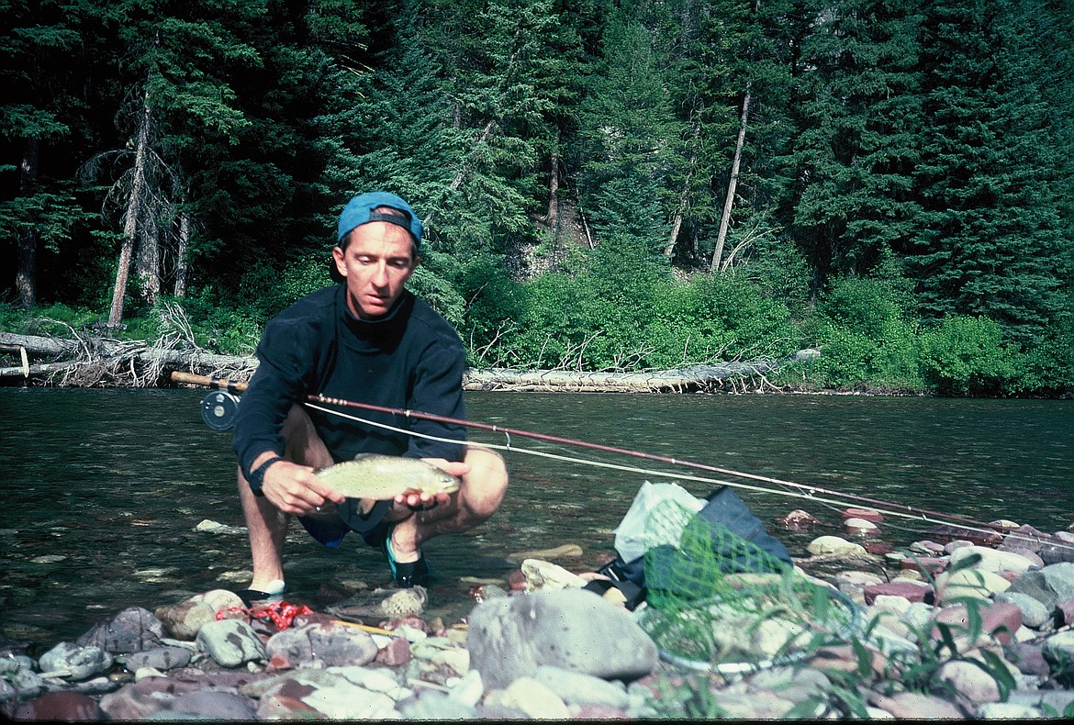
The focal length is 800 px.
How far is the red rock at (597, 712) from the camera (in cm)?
232.2
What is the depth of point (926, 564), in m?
4.812
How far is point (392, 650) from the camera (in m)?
3.123
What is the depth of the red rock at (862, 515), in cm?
633.6
